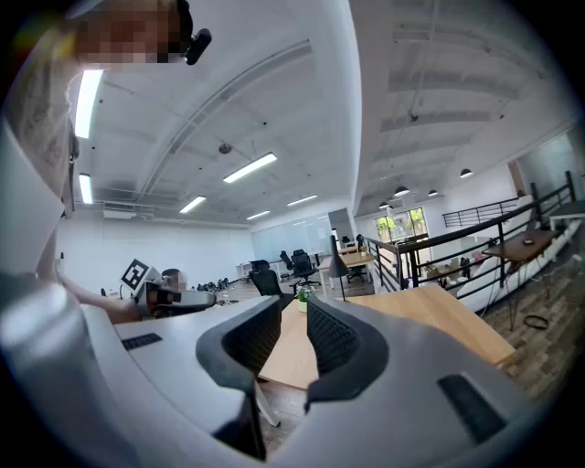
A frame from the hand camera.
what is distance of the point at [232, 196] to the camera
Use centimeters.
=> About 513.9 cm.
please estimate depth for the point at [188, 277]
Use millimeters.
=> Roughly 4217 mm from the viewpoint.
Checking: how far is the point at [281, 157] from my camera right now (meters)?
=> Close to 3.574 m.
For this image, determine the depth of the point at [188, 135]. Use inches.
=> Looks like 71.1 in.
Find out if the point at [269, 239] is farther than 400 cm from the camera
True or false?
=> true
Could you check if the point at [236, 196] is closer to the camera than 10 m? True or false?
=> true
